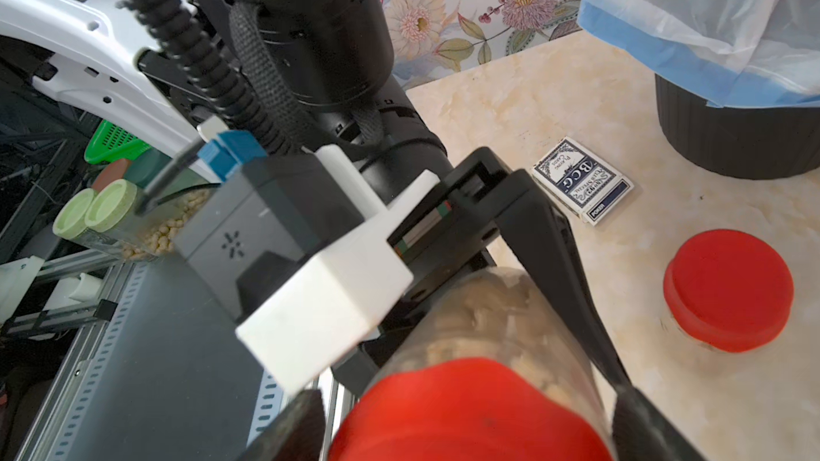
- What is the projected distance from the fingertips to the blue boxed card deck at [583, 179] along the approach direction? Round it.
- Approx. 35 cm.
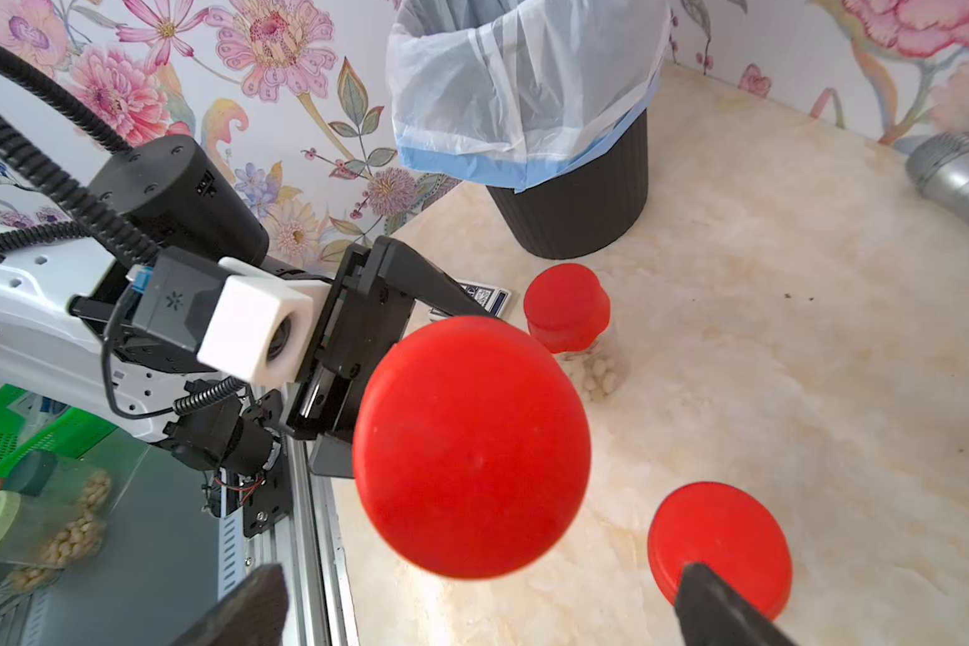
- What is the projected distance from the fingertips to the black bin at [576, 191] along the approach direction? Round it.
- Approx. 41 cm.
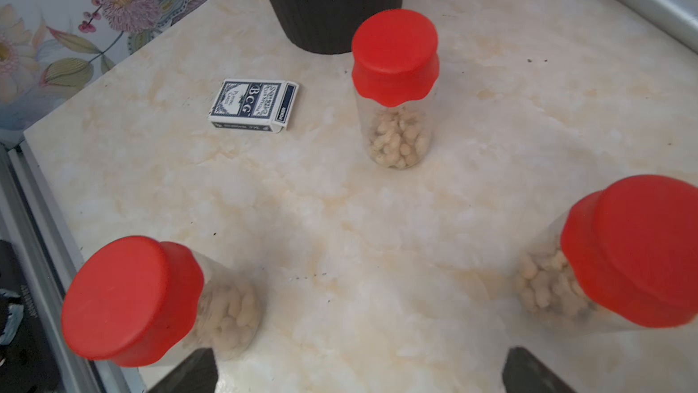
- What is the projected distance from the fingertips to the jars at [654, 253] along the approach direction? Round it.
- Approx. 5 cm.
